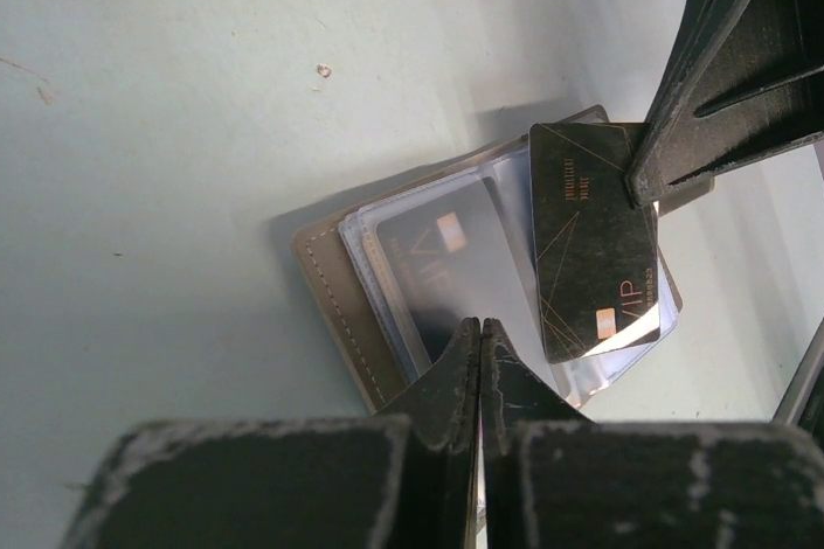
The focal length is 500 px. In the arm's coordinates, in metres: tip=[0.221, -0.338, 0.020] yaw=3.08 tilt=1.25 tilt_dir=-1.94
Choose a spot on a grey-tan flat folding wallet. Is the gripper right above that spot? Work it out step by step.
Grey-tan flat folding wallet: pixel (333, 283)
Where the gripper would land: (448, 335)
Gap right in the image ~ -0.043 m
Gap up in the image ~ 0.009 m
Image right, in the arm's axes = (cos(yaw), sin(yaw)) = (cos(3.08), sin(3.08)) = (-0.998, 0.062)
Image up, in the arm's axes = (-sin(yaw), cos(yaw)) = (-0.062, -0.998)
Move = gap right * image right + gap up * image up = -0.043 * (-0.998, 0.062) + 0.009 * (-0.062, -0.998) = (0.042, -0.012) m
New position = tip + move = (0.221, -0.338) + (0.042, -0.012) = (0.263, -0.350) m
Length of the move = sqrt(0.042**2 + (-0.012)**2) = 0.044 m
Lined up (within 0.02 m)? 0.044 >= 0.02, so no
